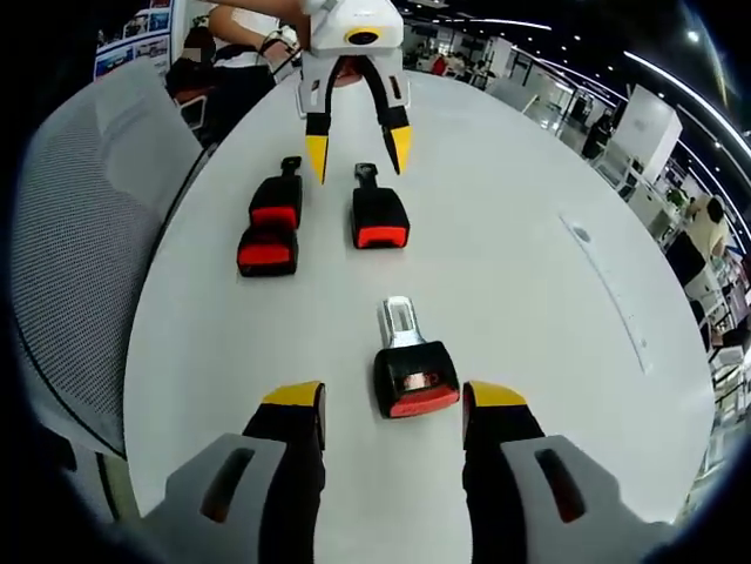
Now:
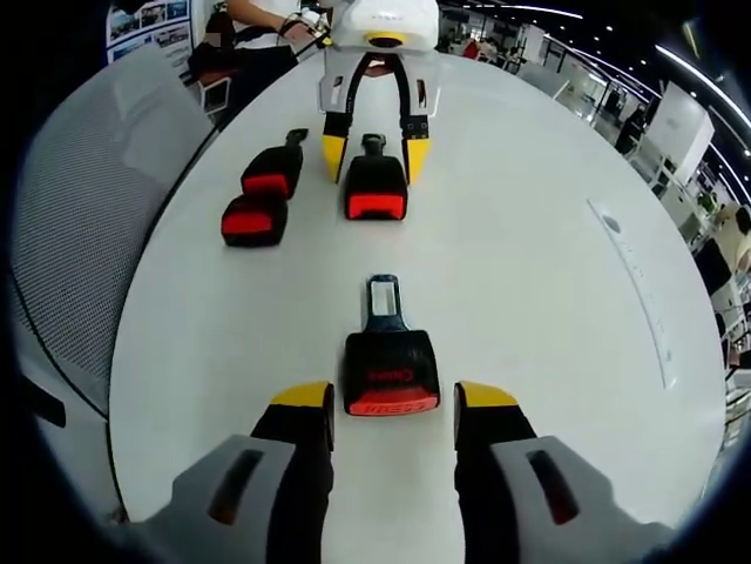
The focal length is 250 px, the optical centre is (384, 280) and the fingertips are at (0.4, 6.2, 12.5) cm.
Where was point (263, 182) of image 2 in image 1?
[272, 214]
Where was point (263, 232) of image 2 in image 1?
[280, 263]
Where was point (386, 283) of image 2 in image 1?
[400, 304]
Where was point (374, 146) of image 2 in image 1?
[368, 175]
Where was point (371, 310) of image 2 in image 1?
[391, 328]
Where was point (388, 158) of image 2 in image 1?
[384, 189]
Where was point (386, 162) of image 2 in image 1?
[384, 194]
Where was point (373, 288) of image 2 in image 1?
[390, 310]
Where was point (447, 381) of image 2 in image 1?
[461, 383]
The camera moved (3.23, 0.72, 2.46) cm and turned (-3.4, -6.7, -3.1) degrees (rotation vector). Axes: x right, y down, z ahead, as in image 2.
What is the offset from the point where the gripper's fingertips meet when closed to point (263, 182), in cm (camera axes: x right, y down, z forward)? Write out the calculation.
Same point in image 1: (272, 214)
Lens distortion: too large to triangulate
Depth by eye ~ 18.9 cm
Right of the camera ~ -10.7 cm
Down from the camera ~ -8.6 cm
Offset = (right, down, depth) - fingertips = (-10.7, -8.6, 18.9) - (0.4, 6.2, 12.5) = (-11.1, -14.8, 6.4) cm
Would closing now pinch that exact spot? no
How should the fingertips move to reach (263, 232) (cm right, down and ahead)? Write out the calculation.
Same point in image 1: (280, 263)
Lens distortion: too large to triangulate
Depth by eye ~ 16.9 cm
Right of the camera ~ -9.1 cm
Down from the camera ~ -3.6 cm
Offset = (right, down, depth) - fingertips = (-9.1, -3.6, 16.9) - (0.4, 6.2, 12.5) = (-9.5, -9.8, 4.4) cm
Would closing now pinch that exact spot? no
